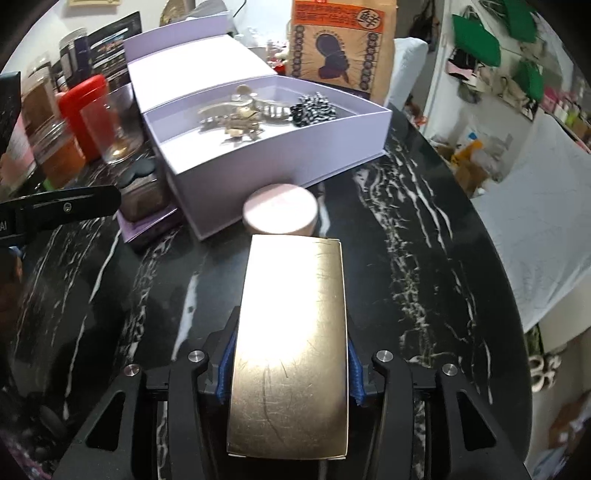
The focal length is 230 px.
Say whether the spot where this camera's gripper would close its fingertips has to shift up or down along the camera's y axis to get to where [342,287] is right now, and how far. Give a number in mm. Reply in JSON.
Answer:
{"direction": "up", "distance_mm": 21}

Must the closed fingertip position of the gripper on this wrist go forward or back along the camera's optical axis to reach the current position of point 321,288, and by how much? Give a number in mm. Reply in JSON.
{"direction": "back", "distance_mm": 32}

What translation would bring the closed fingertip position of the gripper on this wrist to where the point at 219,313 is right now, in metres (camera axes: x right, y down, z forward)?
(-0.044, 0.000, -0.001)

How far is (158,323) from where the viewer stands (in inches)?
4.81

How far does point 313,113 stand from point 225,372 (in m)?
0.23

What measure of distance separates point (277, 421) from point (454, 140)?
7.571ft

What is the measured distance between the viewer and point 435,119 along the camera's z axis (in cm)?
141.5

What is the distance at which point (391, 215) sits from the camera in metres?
0.18

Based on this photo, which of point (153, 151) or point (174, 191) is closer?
point (174, 191)

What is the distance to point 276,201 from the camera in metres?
0.15

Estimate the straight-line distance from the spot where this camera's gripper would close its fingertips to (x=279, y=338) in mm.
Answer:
44

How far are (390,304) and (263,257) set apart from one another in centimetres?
8.5

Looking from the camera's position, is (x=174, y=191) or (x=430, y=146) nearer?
(x=174, y=191)

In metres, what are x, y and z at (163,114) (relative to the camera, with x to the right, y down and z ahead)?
(-0.175, -0.189, 0.235)

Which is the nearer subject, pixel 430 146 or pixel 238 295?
pixel 238 295

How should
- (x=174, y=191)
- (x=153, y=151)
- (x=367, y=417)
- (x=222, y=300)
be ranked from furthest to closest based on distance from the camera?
1. (x=153, y=151)
2. (x=174, y=191)
3. (x=222, y=300)
4. (x=367, y=417)

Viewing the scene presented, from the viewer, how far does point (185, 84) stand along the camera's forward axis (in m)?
0.24

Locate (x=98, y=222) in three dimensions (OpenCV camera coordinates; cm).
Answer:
(-20.6, -3.2, 17.7)

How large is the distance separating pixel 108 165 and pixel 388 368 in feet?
1.34

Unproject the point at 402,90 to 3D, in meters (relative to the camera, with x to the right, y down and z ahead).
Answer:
(0.302, -0.440, 0.448)

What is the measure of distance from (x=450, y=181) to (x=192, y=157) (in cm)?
30.7

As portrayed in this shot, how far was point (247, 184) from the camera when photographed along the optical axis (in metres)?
0.15

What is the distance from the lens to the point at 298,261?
0.10 metres

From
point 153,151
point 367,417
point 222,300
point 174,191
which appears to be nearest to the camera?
point 367,417

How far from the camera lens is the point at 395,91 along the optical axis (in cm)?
44.3

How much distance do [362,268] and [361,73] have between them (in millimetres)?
288

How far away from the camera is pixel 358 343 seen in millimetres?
87
